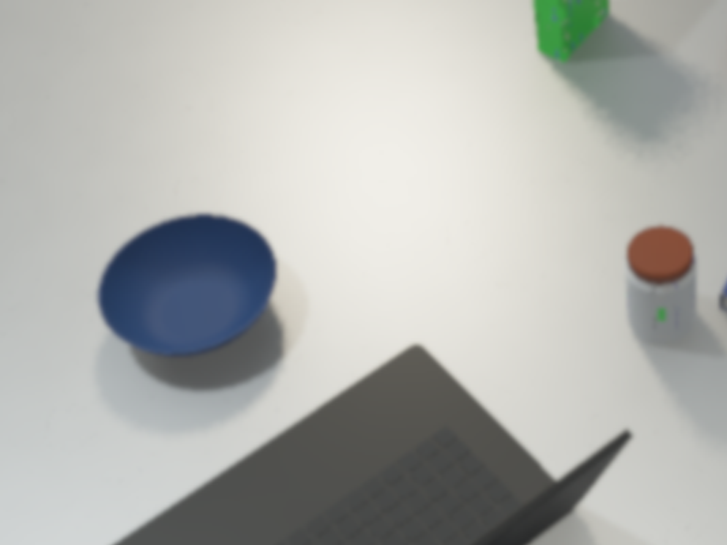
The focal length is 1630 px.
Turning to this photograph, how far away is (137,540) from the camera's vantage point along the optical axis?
1407 mm

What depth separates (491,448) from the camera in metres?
1.41

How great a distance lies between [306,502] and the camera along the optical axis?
4.602 feet

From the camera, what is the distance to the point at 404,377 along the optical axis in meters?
1.47

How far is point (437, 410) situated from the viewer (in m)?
1.44

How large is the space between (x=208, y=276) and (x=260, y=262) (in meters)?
0.06

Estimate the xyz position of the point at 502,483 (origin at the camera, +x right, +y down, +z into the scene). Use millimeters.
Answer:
(117, 180, 1381)

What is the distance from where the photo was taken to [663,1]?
174.8cm

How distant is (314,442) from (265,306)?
0.14 metres

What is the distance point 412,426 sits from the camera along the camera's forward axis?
143.4 cm

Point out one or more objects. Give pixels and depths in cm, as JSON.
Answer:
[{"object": "bowl", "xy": [189, 284], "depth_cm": 158.8}, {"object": "jar", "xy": [660, 284], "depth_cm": 139.4}, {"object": "laptop", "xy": [336, 543], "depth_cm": 137.1}]

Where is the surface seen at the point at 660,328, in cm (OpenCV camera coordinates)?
(26.4, 5.0, 143.8)

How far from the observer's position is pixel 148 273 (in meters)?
1.59
